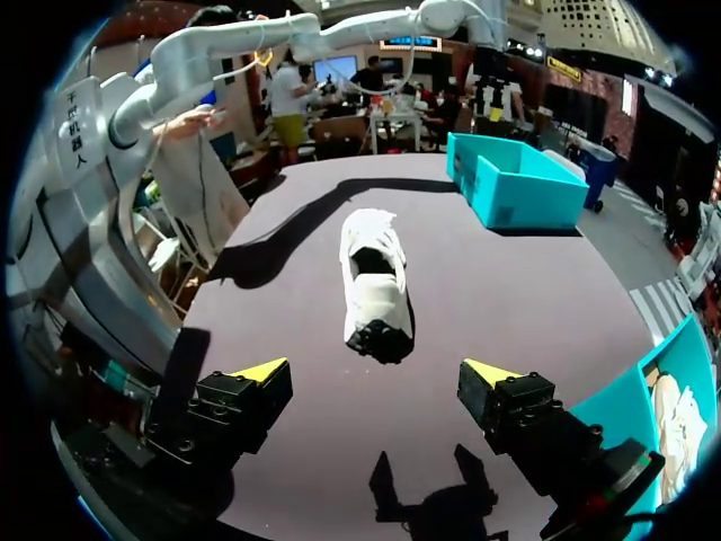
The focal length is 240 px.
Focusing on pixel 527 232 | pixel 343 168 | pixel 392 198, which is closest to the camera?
pixel 527 232

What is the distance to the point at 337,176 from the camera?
2.514 feet

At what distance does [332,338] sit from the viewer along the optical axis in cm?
33.0

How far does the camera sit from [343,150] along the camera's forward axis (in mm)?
2441

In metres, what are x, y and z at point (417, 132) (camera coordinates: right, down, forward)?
(0.461, -1.624, 2.286)

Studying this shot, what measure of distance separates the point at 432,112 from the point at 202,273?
303.3 centimetres

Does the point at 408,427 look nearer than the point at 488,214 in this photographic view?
Yes

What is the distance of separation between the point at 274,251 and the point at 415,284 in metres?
0.309

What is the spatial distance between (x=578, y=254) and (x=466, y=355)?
16.44 inches

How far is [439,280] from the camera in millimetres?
397

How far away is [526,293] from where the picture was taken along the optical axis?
35.8 centimetres

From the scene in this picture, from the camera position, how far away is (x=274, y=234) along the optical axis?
1.754 ft

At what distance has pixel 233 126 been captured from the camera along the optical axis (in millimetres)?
2804

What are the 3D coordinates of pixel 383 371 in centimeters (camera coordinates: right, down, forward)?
(0.9, 12.2, 29.1)

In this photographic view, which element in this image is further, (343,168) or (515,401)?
(343,168)

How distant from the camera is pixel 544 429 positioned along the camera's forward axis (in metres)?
0.048

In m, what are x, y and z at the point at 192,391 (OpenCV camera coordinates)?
(-0.291, 0.181, 0.258)

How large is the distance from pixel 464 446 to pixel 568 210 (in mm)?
577

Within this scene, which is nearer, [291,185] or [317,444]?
[317,444]

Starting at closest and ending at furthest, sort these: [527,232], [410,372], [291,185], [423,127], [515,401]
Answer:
[515,401], [410,372], [527,232], [291,185], [423,127]

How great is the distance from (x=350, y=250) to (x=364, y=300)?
0.288 ft

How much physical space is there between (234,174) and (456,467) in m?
2.913

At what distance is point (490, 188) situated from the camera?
44.1 centimetres
